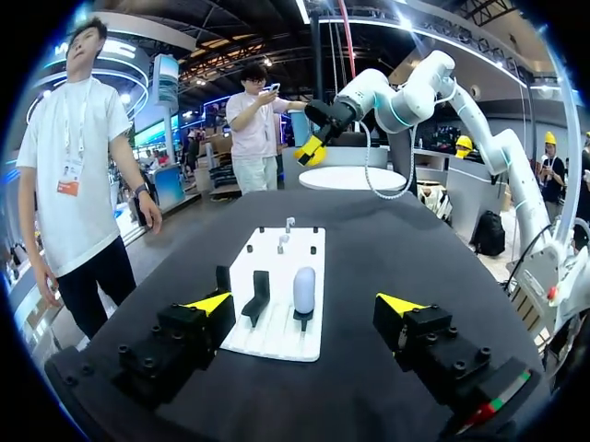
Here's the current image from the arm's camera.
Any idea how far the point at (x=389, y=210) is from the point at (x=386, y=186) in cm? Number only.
39.8

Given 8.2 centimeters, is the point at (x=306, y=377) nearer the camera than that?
No.

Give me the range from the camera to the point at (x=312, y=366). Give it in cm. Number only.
15.3

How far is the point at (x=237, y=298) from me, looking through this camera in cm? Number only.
24.1

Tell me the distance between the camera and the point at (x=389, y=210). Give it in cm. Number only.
52.7

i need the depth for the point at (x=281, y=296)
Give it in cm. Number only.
24.5

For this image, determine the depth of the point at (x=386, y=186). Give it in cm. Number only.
86.7

